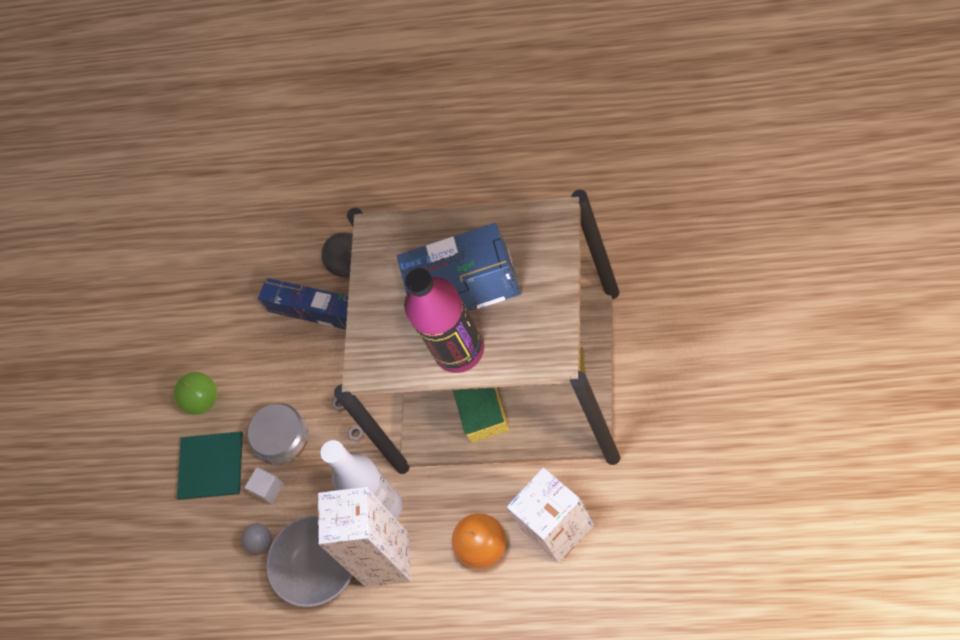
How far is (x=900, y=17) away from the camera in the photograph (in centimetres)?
237.1

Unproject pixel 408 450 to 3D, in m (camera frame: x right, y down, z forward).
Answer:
(-0.100, 0.183, 2.247)

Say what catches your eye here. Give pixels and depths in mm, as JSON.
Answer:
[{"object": "tile", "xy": [210, 465], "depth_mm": 2312}, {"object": "bowl", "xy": [304, 565], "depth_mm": 2220}]

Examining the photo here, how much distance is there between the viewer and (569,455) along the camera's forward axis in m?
2.191

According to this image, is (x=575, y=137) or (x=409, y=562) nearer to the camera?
(x=409, y=562)

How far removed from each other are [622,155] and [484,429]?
0.481m

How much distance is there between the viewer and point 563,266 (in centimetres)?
199.7

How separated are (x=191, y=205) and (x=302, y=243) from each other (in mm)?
207

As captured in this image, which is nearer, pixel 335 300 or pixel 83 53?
pixel 335 300

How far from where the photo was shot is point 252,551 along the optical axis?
2219 millimetres

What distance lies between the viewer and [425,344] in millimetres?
1916

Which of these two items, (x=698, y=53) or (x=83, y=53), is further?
(x=83, y=53)

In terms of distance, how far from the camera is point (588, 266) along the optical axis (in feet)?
7.600

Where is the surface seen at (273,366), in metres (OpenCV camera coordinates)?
(-0.305, 0.069, 2.364)

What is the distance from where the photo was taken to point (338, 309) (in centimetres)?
232.3

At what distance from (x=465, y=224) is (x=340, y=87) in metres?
0.585

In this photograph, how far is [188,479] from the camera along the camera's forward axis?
2311 millimetres

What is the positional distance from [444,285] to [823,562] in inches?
25.21
